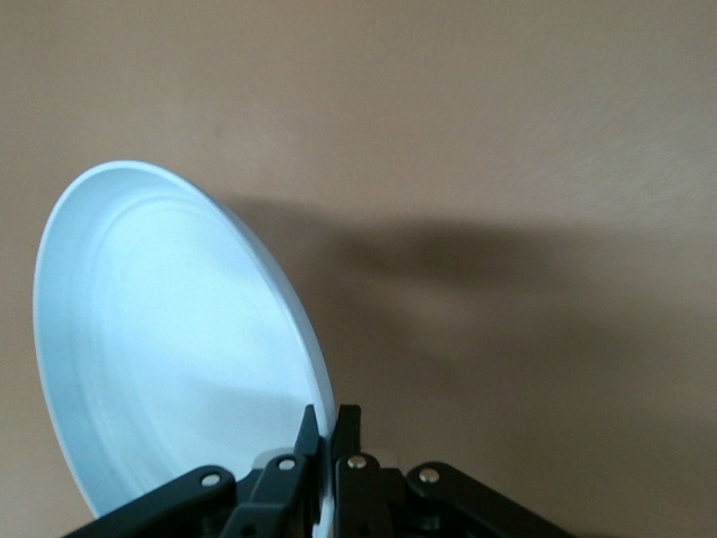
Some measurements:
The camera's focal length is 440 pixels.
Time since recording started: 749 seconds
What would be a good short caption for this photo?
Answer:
Robot gripper holding a pale plate
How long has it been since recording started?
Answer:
749 seconds
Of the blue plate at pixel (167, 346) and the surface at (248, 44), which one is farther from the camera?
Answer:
The surface at (248, 44)
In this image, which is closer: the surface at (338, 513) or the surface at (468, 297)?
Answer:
The surface at (338, 513)
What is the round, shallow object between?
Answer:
It is between the two black gripper fingers.
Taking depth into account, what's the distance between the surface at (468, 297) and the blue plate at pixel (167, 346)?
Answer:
16.0 centimetres
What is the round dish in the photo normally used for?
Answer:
Serving food
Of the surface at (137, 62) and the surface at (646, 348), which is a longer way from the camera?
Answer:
The surface at (137, 62)
